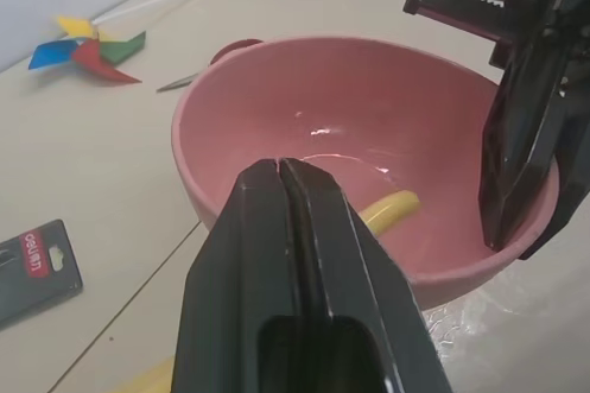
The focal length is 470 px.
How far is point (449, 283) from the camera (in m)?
0.117
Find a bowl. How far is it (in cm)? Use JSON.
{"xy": [387, 115], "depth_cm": 21.7}
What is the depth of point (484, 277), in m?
0.119
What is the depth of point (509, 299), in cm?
34.5
